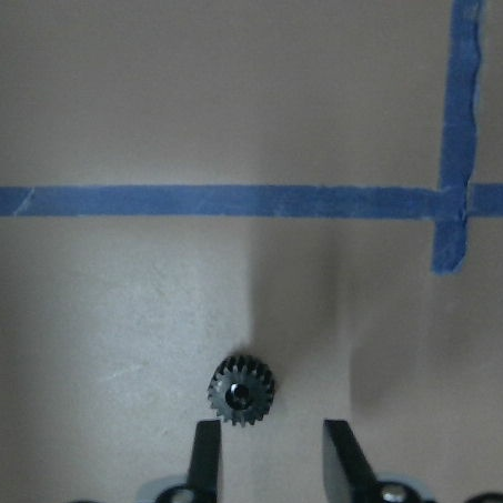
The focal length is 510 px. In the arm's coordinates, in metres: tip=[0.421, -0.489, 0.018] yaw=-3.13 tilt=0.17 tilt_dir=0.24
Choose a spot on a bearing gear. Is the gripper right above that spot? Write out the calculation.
Bearing gear: at (242, 388)
Spot straight below the gripper: (277, 427)
Offset right in the image ~ -0.011 m
Offset up in the image ~ 0.017 m
Image right, in the arm's axes = (cos(yaw), sin(yaw)) = (cos(-3.13), sin(-3.13)) = (-1.000, -0.012)
Image up, in the arm's axes = (-sin(yaw), cos(yaw)) = (0.012, -1.000)
Move = offset right * image right + offset up * image up = -0.011 * (-1.000, -0.012) + 0.017 * (0.012, -1.000) = (0.011, -0.017) m
Target = tip + move = (0.421, -0.489) + (0.011, -0.017) = (0.432, -0.506) m
Length of the move = sqrt(0.011**2 + (-0.017)**2) = 0.02025 m
Lined up (within 0.02 m)? 0.02025 >= 0.02, so no
